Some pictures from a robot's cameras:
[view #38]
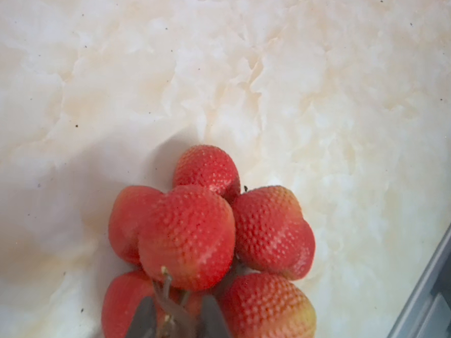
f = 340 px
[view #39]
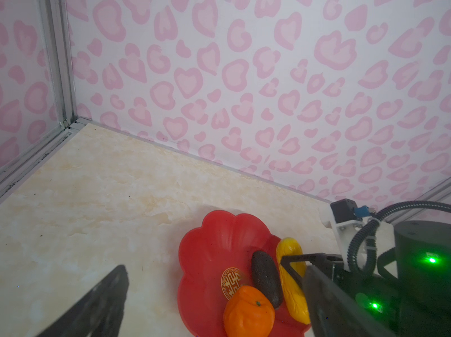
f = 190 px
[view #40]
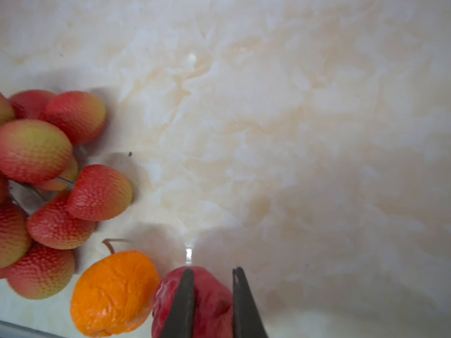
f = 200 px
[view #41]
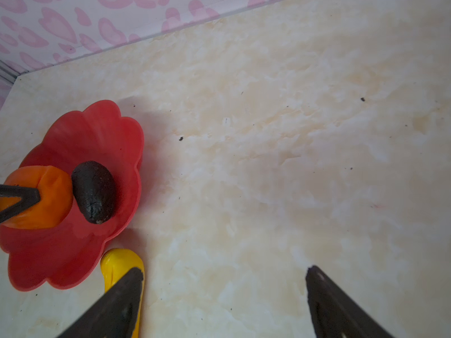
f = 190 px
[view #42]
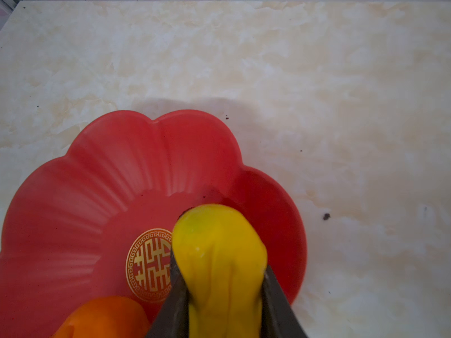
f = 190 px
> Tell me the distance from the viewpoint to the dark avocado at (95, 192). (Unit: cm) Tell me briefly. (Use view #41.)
25.3 cm from the camera.
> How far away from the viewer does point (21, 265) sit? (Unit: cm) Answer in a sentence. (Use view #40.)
It's 12.6 cm away.
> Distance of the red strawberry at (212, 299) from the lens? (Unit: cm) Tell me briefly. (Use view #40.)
Depth: 8.8 cm.
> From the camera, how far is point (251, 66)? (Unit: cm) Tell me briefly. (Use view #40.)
Around 13.9 cm.
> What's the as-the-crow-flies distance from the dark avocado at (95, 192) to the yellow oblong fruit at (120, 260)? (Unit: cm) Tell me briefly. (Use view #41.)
Straight line: 9.7 cm.
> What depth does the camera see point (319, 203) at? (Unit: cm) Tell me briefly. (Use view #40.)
About 13.0 cm from the camera.
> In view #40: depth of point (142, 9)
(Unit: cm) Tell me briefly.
15.4 cm.
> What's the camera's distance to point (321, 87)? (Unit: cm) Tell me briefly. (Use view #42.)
Maybe 20.0 cm.
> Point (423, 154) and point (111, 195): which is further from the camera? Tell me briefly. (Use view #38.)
Probably point (423, 154).
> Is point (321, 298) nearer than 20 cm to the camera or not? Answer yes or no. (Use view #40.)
yes
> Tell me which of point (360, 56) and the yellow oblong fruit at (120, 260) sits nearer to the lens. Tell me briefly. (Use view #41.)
The yellow oblong fruit at (120, 260), it seems.
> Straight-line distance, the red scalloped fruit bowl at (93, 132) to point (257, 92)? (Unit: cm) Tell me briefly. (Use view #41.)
Approximately 27.6 cm.
